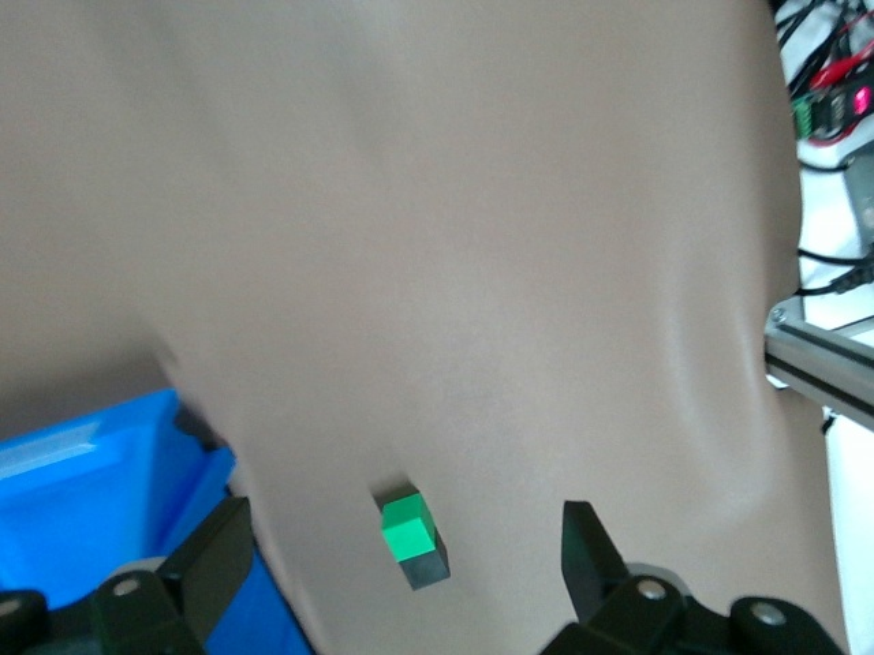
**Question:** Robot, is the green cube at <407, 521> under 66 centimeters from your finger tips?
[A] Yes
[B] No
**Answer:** A

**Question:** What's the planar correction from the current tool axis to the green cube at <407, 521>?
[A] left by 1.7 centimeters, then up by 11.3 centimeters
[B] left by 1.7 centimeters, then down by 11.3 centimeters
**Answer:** B

